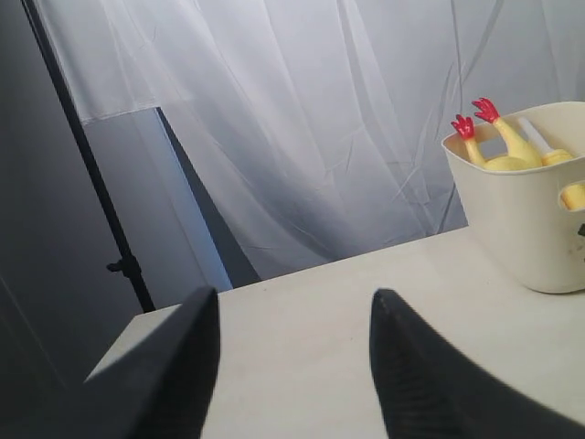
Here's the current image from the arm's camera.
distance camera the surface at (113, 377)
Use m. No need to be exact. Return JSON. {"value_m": 0.08}
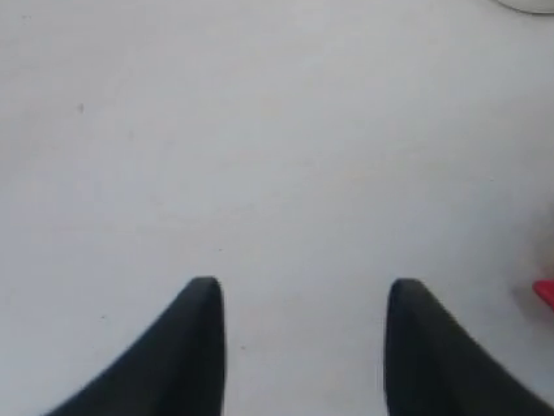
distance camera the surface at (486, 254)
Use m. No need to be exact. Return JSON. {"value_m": 0.28}
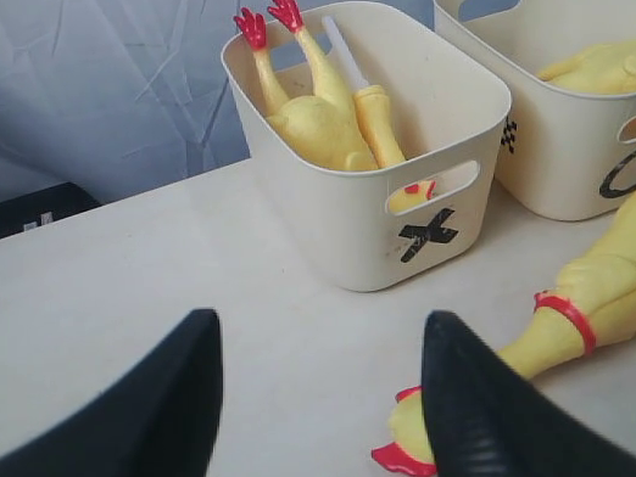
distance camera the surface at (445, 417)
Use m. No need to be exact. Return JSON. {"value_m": 0.10}
